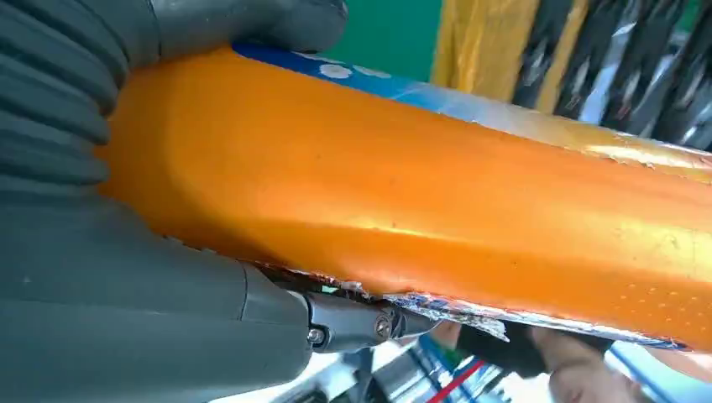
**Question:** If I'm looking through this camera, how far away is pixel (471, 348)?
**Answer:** Approx. 112.9 cm

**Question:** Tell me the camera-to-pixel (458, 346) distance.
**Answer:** Approx. 115.4 cm

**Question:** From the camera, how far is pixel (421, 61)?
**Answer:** Approx. 42.7 cm

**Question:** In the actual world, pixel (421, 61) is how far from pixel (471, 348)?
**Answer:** Approx. 97.9 cm

